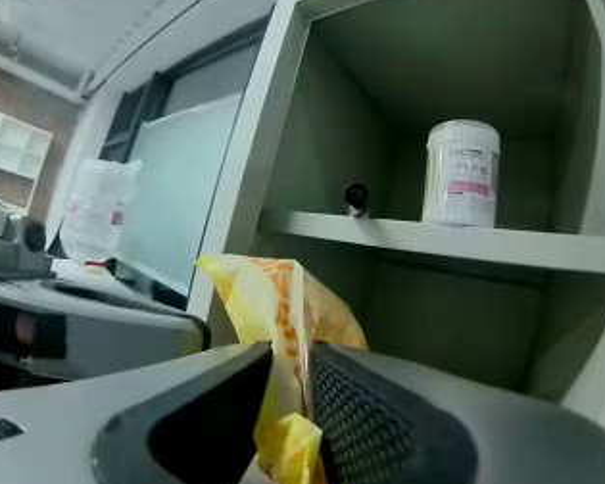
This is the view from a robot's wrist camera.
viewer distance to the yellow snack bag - 4.8 inches
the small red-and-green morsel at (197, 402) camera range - Small red-and-green morsel not found
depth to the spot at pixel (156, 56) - 91.4 inches
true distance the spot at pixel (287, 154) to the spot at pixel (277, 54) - 4.2 inches
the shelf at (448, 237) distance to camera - 7.2 inches
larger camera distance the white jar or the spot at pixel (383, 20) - The spot at pixel (383, 20)
